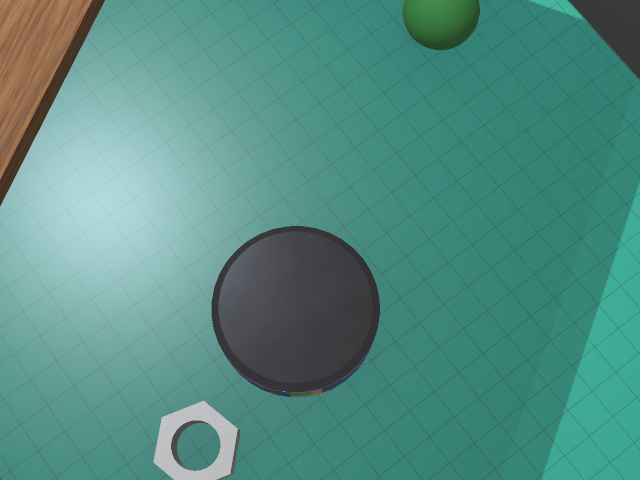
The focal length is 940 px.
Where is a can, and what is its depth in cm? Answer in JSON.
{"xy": [295, 311], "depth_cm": 47.0}
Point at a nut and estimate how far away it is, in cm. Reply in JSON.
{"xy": [176, 428], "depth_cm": 46.9}
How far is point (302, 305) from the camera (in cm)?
47.0
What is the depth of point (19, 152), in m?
0.517
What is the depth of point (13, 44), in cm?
52.7
